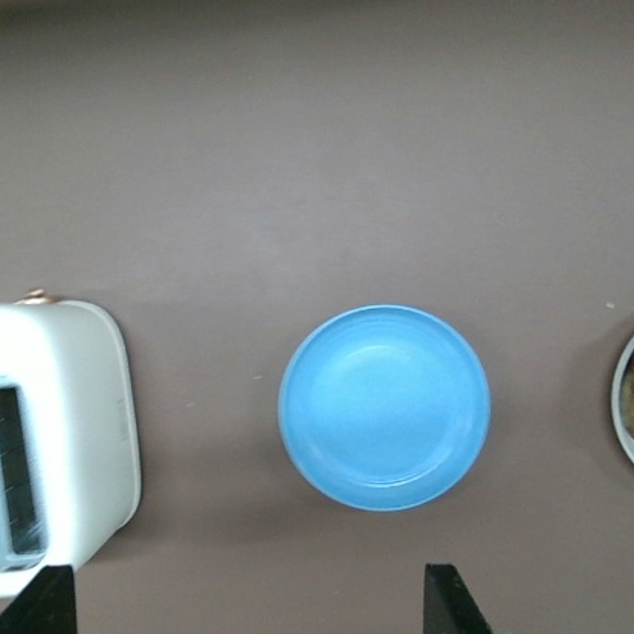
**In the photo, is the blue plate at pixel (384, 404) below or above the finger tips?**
above

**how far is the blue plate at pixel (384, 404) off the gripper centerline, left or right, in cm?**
10.3cm to the right

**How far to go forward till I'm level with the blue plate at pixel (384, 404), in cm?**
41.9cm

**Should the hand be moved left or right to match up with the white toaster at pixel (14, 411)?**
left

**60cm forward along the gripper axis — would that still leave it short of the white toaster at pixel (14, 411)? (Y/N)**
N

